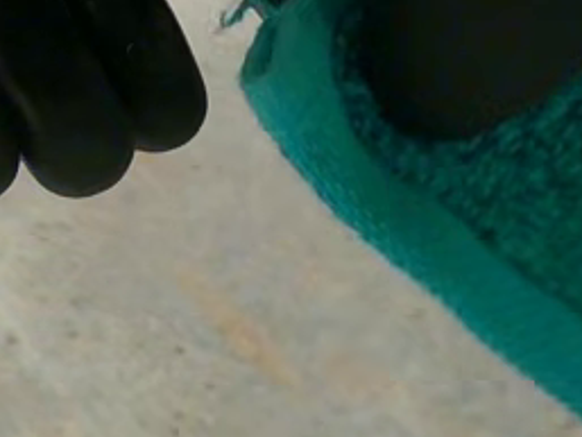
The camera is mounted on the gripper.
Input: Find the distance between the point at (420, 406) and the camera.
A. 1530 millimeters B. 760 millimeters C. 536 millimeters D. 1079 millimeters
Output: C
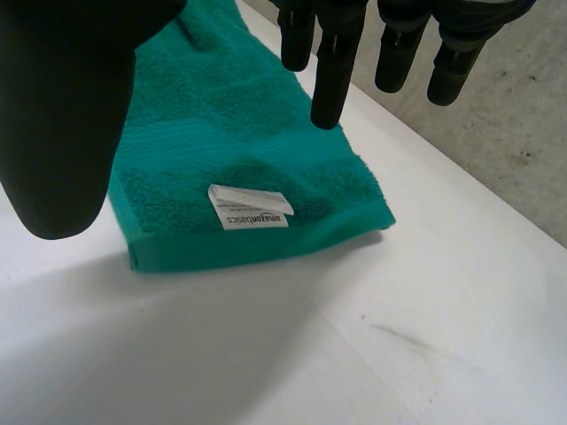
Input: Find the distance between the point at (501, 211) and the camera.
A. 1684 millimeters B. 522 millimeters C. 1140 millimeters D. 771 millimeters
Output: B
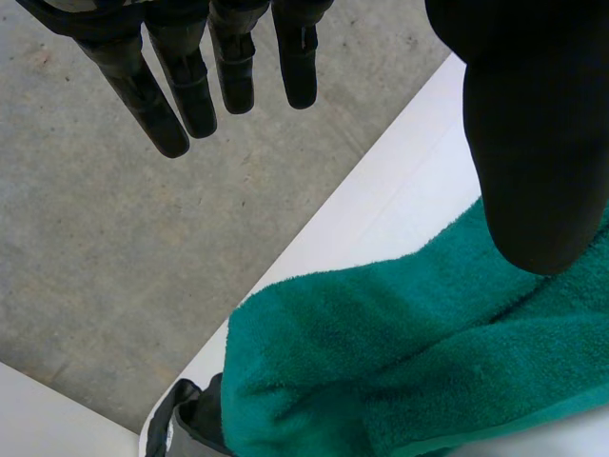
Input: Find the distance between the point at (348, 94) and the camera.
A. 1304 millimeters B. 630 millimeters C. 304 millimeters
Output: B
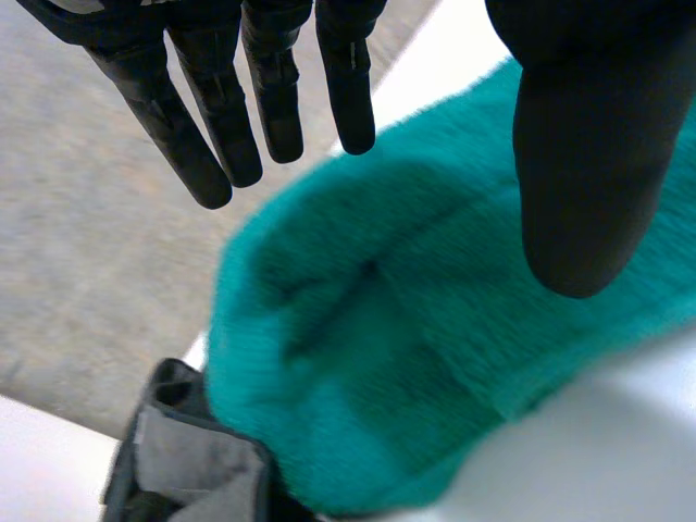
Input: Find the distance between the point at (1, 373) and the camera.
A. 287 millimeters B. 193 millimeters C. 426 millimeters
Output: C
